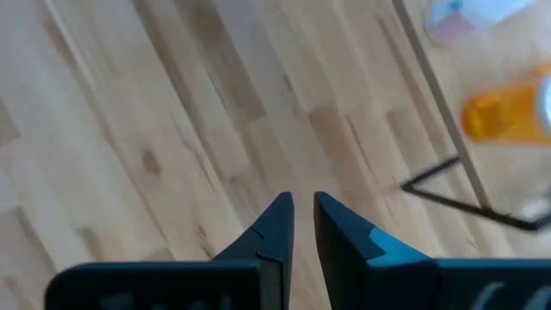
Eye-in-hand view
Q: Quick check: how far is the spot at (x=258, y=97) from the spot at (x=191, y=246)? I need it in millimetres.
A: 202 mm
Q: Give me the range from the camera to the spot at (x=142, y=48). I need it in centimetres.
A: 33.0 cm
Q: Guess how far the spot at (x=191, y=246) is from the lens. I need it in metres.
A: 0.344 m
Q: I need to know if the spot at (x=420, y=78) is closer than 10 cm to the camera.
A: nope
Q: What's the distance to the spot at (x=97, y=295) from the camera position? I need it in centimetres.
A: 3.6 cm
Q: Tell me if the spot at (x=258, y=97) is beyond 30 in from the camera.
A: nope
